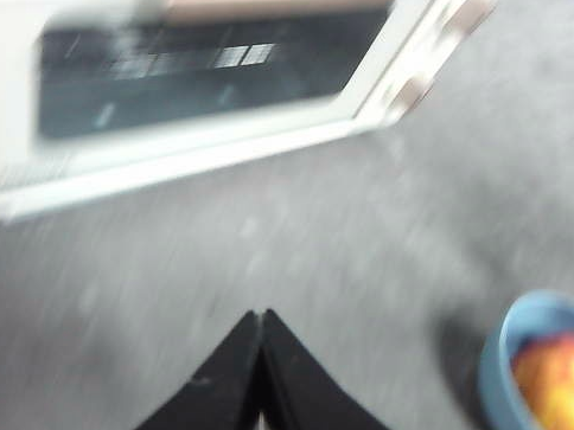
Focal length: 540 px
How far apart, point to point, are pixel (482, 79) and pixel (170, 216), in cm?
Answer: Just about 46.2 cm.
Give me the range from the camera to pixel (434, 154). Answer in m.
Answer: The camera is 0.552 m from pixel (434, 154).
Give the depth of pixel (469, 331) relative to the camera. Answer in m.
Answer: Roughly 0.436 m from the viewpoint.
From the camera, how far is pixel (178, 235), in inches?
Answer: Close to 15.2 in.
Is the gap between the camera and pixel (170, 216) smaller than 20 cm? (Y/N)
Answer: N.
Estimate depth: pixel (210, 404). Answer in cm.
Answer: Approximately 8.3 cm.
